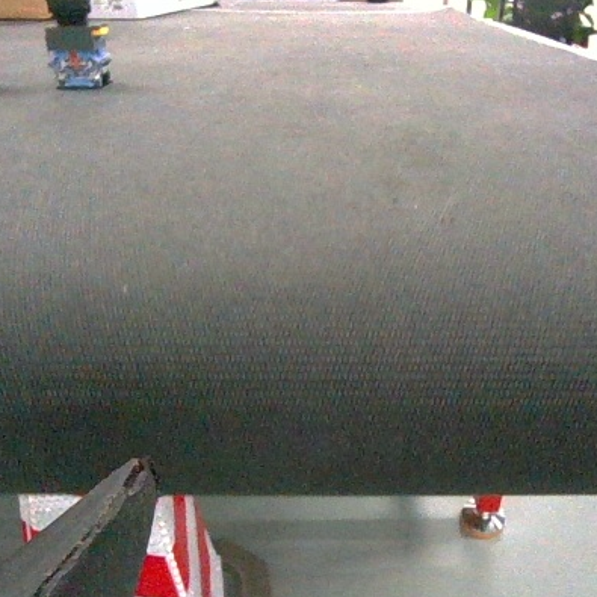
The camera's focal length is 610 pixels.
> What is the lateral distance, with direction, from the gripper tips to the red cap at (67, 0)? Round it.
18 cm left
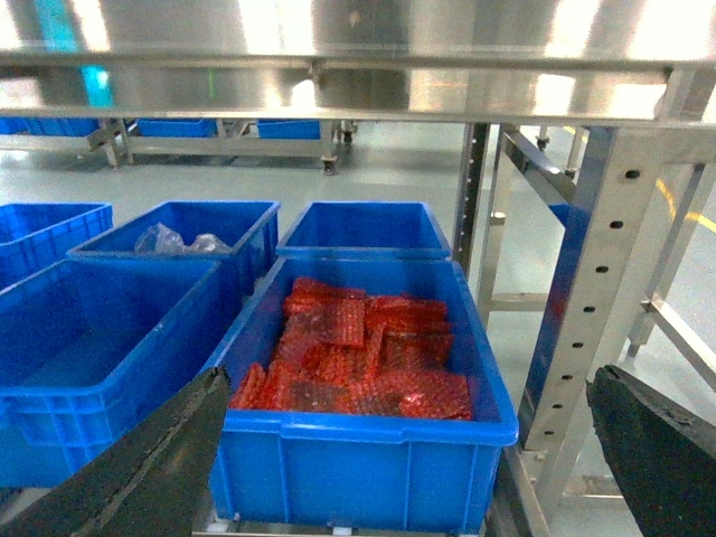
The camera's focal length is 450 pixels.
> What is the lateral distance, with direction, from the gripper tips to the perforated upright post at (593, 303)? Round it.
23 cm right
